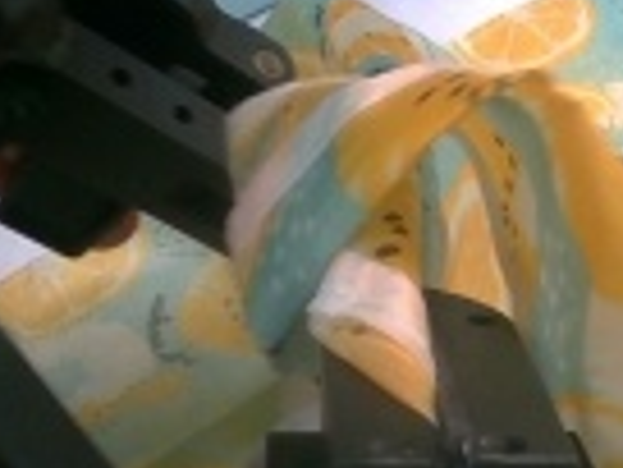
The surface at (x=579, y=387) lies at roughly 12.4 cm from the camera.
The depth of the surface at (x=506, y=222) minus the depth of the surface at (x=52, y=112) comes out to -2.2 cm.
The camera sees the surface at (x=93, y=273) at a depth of 28.1 cm.
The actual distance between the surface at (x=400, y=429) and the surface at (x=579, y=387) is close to 4.8 cm.
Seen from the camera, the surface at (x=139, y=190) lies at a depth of 16.0 cm.
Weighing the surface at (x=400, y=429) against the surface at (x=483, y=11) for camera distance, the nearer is the surface at (x=400, y=429).
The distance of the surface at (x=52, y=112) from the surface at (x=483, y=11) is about 23.5 cm.
